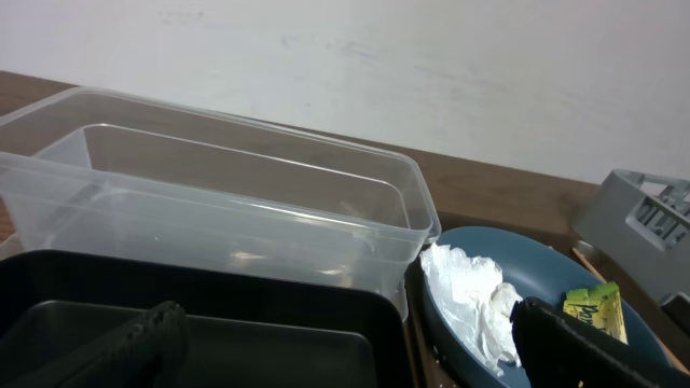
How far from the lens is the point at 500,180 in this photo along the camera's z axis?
0.612 m

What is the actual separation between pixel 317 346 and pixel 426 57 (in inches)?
18.39

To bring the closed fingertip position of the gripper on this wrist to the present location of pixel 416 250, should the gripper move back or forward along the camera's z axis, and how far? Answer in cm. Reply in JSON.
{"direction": "forward", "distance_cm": 15.7}

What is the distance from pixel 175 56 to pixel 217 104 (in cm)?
8.9

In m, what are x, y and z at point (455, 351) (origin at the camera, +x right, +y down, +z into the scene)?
(0.078, 0.114, 0.253)

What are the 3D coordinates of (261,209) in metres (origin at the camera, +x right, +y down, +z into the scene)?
(-0.056, 0.010, 0.230)

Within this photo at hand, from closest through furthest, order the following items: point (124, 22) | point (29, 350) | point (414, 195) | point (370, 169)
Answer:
1. point (29, 350)
2. point (414, 195)
3. point (370, 169)
4. point (124, 22)

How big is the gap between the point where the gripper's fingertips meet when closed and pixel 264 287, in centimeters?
17.5

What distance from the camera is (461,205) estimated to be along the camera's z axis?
506 mm

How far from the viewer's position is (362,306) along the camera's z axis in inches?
10.60

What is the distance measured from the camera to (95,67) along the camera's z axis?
1.733 ft

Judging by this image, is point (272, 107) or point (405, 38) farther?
point (272, 107)

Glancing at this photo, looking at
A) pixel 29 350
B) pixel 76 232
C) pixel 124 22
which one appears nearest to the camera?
pixel 29 350

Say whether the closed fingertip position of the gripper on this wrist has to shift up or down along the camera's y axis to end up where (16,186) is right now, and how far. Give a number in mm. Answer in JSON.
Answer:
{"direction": "up", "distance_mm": 39}

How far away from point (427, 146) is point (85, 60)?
0.564 meters

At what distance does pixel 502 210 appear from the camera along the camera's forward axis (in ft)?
1.714

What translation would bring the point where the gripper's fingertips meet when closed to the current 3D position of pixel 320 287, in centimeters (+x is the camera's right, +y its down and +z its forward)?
(-1.9, 3.5, 16.5)

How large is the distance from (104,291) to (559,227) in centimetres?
56.1

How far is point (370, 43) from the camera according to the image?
1.767 ft

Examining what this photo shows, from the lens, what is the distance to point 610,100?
0.617m

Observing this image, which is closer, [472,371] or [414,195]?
[472,371]

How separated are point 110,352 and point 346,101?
0.548 meters

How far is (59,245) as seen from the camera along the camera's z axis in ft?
0.827

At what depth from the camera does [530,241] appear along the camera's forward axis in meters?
0.372

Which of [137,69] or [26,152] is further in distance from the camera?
[137,69]

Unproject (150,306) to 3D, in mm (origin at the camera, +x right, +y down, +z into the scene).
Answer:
(-144, 82, 254)

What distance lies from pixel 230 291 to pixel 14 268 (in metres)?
0.134
